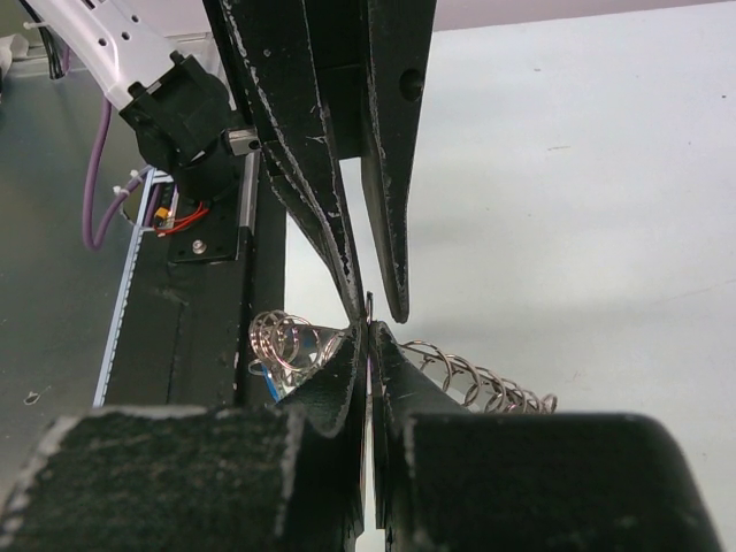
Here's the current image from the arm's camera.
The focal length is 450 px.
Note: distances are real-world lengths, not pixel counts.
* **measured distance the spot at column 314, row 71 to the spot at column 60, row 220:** 0.49 metres
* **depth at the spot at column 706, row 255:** 0.43 metres
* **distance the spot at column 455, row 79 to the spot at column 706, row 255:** 0.35 metres
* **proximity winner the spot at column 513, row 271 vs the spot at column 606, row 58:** the spot at column 513, row 271
